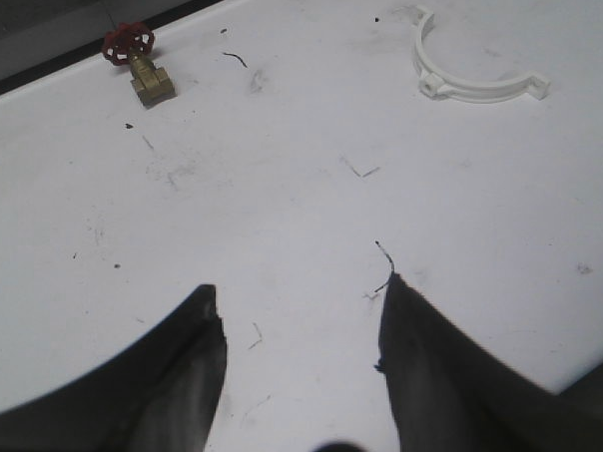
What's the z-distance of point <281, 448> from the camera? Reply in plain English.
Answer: Estimated at 31.3 centimeters.
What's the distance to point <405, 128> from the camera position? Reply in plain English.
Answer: About 42.8 centimeters.
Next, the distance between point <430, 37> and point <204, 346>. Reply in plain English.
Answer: Around 45.5 centimeters, point to point.
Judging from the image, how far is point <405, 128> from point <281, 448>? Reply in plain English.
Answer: Around 27.3 centimeters.
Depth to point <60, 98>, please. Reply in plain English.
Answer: 48.3 centimeters, roughly.
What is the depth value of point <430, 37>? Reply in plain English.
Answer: Close to 47.7 centimeters.
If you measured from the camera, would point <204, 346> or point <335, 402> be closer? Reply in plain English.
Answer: It looks like point <204, 346> is nearer.
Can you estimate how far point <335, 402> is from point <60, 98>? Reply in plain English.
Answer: Around 38.8 centimeters, point to point.
